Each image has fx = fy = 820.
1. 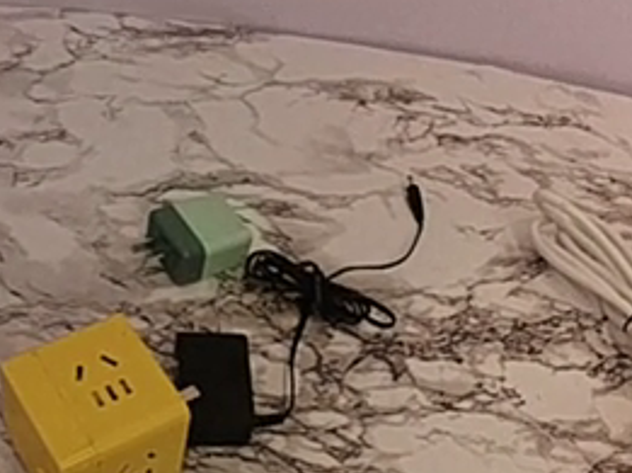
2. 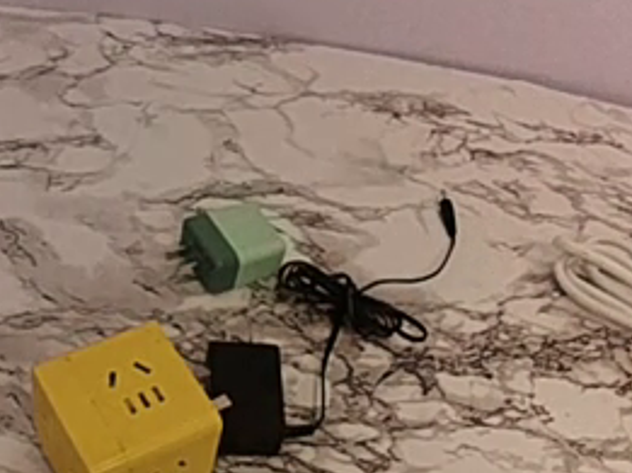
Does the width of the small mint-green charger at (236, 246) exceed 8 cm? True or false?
False.
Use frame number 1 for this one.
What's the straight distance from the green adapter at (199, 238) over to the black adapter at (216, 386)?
About 9.0 cm.
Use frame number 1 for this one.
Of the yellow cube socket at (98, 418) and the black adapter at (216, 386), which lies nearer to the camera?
The yellow cube socket.
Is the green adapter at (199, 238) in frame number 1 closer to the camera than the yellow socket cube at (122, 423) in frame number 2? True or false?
False.
